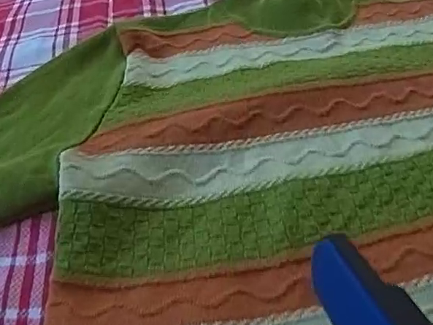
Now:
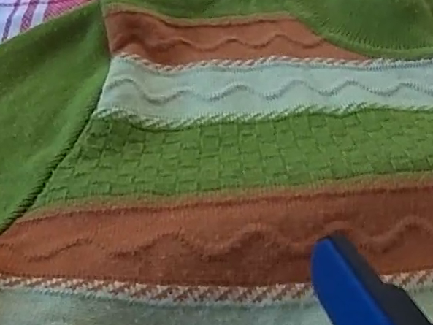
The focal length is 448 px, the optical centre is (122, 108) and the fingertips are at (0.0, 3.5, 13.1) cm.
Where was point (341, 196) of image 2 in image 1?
[254, 98]
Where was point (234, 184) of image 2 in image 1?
[201, 102]
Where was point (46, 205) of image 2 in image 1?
[105, 127]
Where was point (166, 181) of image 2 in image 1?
[167, 106]
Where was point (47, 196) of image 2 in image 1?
[105, 123]
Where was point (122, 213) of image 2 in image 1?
[146, 123]
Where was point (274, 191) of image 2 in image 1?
[222, 101]
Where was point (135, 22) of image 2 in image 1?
[137, 36]
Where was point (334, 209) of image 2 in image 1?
[252, 105]
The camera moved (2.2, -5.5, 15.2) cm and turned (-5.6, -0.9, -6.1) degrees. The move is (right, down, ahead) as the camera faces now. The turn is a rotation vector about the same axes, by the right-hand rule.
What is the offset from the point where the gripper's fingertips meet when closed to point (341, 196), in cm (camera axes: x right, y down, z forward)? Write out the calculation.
In image 1: (254, 98)
Lens distortion: noticeable, but triangulation still works here
With the camera's turn undone = (254, 98) rotated by (5.6, 0.9, 6.1) degrees = (265, 69)
Parallax in y = 69 - 196 = -127 px
Pixels from centre = 69 - 108 = -39 px
Depth = (focal length * move down - pixels from centre * move ahead) / parallax = (448 * (-5.5) - (-39) * 15.2) / (-127) = (-2464 - (-592.8)) / (-127) = -1871.2 / (-127) = 14.7 cm
Right of the camera: about 8.0 cm
Down from the camera: about 3.2 cm
Offset = (right, down, depth) - fingertips = (8.0, 3.2, 14.7) - (0.0, 3.5, 13.1) = (8.0, -0.3, 1.6) cm
Between the fingers? no
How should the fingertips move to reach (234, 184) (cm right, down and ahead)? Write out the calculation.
In image 1: (201, 102)
Lens distortion: small
With the camera's turn undone = (201, 102) rotated by (5.6, 0.9, 6.1) degrees = (211, 67)
Parallax in y = 67 - 184 = -117 px
Pixels from centre = 67 - 108 = -41 px
Depth = (focal length * move down - pixels from centre * move ahead) / parallax = (448 * (-5.5) - (-41) * 15.2) / (-117) = (-2464 - (-623.2)) / (-117) = -1840.8 / (-117) = 15.7 cm
Right of the camera = (x - centre x) * depth / focal length = (234 - 122) * 15.7 / 448 = 3.9 cm
Down from the camera = (y - centre y) * depth / focal length = (184 - 108) * 15.7 / 448 = 2.7 cm
Offset = (right, down, depth) - fingertips = (3.9, 2.7, 15.7) - (0.0, 3.5, 13.1) = (3.9, -0.8, 2.6) cm
Between the fingers? no
